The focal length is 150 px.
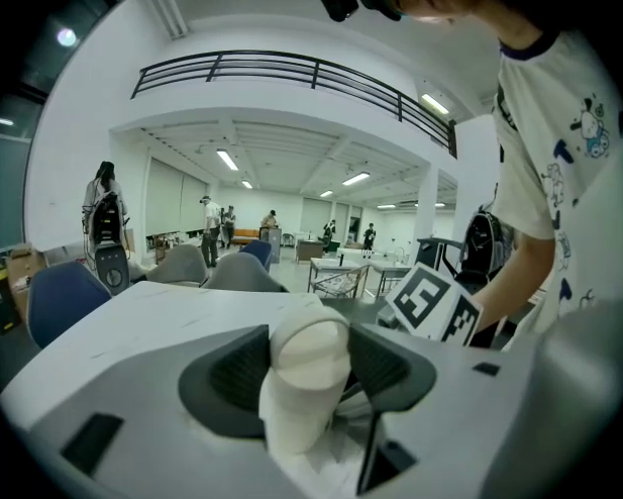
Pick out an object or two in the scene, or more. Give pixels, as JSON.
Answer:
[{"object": "cream bottle", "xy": [298, 408]}, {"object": "white counter", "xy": [142, 317]}, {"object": "marker cube", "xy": [434, 305]}]

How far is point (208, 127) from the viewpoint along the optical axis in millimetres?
1885

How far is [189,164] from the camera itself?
3.257m

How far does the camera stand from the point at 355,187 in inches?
186.26

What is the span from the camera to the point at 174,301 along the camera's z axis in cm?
35.0

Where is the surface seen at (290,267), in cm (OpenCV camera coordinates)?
(-59.3, 49.5, 418.9)

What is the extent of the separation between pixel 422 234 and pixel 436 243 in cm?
76.4

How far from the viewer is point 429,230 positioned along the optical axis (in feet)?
7.219

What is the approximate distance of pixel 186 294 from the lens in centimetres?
40.3

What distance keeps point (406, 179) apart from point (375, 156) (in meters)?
1.159

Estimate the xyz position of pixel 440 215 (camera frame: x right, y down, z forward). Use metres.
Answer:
(4.292, -1.137, 4.108)

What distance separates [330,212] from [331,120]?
145.37 inches

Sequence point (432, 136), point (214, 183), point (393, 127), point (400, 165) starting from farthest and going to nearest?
1. point (214, 183)
2. point (400, 165)
3. point (432, 136)
4. point (393, 127)

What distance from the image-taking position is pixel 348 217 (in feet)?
16.816

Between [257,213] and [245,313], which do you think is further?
[257,213]

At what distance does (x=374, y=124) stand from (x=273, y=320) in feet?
8.157

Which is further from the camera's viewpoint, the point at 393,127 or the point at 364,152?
the point at 364,152

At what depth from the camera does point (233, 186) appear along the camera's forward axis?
469.3 centimetres
